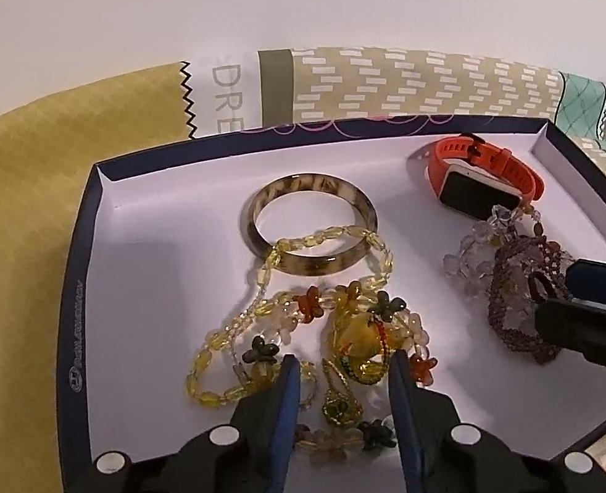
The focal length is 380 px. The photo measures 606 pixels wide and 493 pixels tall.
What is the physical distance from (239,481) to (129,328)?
0.099m

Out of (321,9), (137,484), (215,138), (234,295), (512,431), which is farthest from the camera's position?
(321,9)

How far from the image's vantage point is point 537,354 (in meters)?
0.137

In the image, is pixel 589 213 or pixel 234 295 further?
pixel 589 213

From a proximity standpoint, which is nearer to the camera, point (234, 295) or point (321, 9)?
point (234, 295)

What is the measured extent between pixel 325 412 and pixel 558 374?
0.105 m

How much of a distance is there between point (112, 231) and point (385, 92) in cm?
21.0

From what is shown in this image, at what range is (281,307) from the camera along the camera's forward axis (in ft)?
0.475

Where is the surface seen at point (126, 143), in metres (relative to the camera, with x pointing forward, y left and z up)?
(0.235, 0.123, 0.072)

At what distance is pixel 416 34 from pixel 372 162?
0.444 ft

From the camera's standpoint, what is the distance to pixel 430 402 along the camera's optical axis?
8.4 centimetres

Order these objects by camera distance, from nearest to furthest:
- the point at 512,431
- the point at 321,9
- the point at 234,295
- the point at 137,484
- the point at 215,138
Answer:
1. the point at 137,484
2. the point at 512,431
3. the point at 234,295
4. the point at 215,138
5. the point at 321,9

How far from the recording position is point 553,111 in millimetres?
305

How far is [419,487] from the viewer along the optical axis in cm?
6.3

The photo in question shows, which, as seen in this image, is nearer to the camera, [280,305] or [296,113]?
[280,305]

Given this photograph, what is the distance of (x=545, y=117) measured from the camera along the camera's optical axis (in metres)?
0.307

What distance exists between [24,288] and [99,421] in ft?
0.329

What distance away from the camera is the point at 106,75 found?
22.2 centimetres

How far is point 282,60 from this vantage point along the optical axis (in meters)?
0.235

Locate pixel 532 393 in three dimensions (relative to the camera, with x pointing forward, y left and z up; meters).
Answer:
(0.127, -0.094, -0.060)

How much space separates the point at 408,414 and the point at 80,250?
0.457 feet

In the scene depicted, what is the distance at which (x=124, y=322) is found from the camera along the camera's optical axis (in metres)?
0.145

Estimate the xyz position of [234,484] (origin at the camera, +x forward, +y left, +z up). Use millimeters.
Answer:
(64, 15, -47)
